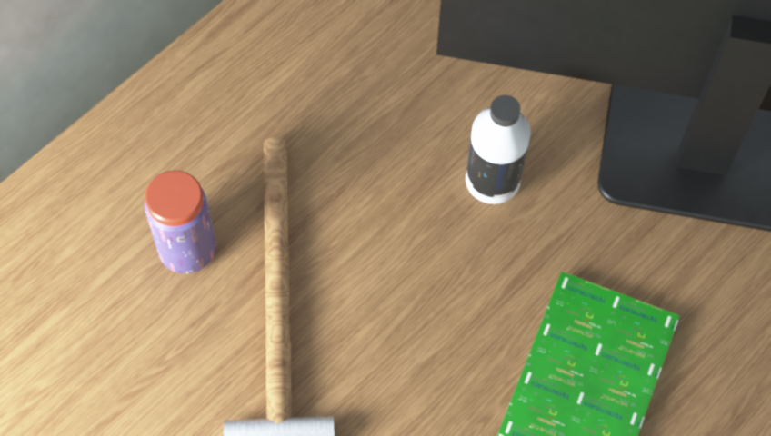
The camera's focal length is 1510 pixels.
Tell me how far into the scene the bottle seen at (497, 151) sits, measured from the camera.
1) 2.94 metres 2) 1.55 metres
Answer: 2)
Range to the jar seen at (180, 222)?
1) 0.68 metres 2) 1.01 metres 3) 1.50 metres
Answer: 3)
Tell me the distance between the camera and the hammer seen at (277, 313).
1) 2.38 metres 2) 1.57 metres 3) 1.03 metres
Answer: 2)
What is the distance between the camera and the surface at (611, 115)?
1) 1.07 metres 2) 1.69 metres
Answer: 2)
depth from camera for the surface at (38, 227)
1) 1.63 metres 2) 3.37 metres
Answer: 1)
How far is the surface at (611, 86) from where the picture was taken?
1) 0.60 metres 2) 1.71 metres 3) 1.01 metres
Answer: 2)
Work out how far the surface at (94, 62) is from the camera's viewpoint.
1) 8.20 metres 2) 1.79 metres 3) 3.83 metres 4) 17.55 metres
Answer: 2)
